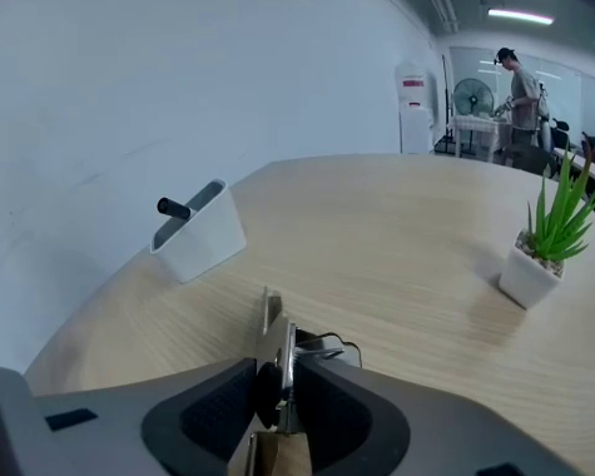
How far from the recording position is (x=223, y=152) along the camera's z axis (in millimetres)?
640

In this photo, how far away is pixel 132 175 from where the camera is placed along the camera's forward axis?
439 mm

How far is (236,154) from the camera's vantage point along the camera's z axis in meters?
0.678

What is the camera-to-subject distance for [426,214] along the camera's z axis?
0.242 m

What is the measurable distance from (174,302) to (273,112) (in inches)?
32.64

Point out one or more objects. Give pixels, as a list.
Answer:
- clip (274, 360)

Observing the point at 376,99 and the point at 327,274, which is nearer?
the point at 327,274

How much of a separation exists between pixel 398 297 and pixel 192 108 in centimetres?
74.2

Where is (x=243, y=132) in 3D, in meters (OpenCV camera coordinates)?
(-0.196, -0.411, 0.675)

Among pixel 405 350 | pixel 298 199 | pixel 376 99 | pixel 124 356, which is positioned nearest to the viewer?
pixel 405 350

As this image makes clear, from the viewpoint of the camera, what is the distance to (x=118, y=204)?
1.394 feet

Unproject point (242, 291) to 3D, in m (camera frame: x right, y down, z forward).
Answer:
(-0.059, 0.057, 0.192)

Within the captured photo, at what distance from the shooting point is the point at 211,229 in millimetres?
221

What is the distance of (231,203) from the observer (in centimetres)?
22.8

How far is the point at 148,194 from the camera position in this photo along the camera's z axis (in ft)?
1.598

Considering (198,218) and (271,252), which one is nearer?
(198,218)

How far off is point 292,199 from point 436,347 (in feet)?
1.042

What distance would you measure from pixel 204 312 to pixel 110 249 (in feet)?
1.760
